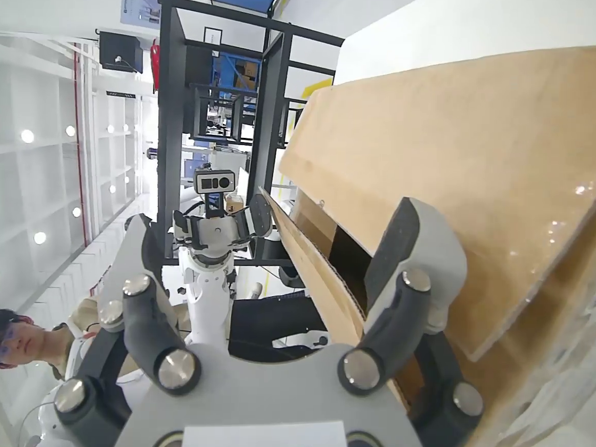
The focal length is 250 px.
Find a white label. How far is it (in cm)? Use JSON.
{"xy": [307, 440], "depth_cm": 4.6}
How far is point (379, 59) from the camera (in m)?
0.45
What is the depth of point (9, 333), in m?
0.72
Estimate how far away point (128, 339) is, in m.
0.06
